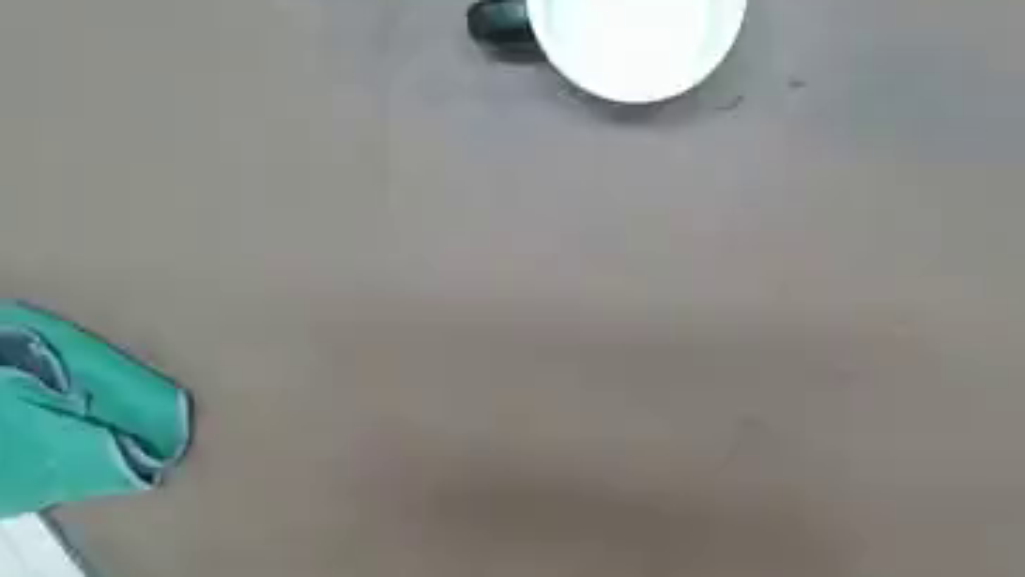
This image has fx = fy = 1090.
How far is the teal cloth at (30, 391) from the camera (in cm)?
58.3
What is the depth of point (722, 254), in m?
0.58
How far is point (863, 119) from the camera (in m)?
0.57
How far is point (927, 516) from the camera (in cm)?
62.0
